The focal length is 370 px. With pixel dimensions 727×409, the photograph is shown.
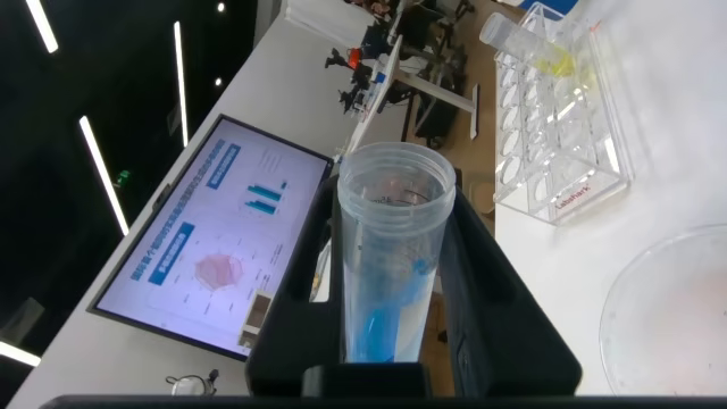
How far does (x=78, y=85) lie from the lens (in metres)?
3.945

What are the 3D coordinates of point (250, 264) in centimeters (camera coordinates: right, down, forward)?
(-82.3, 46.9, 283.1)

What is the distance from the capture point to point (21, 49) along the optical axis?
3.294 metres

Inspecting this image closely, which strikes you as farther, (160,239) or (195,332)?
(160,239)

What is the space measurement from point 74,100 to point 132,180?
1545mm

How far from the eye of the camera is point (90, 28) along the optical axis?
381.4cm

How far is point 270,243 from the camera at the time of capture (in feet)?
9.728

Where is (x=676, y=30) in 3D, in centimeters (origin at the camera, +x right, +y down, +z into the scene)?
(26.9, -14.6, 30.6)

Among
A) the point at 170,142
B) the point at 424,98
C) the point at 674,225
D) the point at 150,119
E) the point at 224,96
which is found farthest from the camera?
the point at 170,142

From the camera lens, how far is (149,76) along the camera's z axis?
15.806 feet

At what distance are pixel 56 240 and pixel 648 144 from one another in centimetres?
567.1

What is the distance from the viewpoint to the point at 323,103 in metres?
4.158

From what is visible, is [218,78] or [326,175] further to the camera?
[218,78]

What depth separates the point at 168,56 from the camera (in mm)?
4994

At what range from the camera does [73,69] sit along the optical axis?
381.2 cm

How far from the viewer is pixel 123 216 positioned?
5348 millimetres

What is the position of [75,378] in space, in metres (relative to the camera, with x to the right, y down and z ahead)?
(-1.816, 1.132, 2.342)

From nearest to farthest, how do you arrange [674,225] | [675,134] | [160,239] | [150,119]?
[674,225] < [675,134] < [160,239] < [150,119]

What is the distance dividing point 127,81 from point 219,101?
172.6 cm

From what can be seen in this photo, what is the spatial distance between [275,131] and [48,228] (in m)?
2.993

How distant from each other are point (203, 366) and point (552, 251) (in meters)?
2.785

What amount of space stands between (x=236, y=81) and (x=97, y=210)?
274.5cm

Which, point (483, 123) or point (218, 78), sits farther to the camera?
point (218, 78)
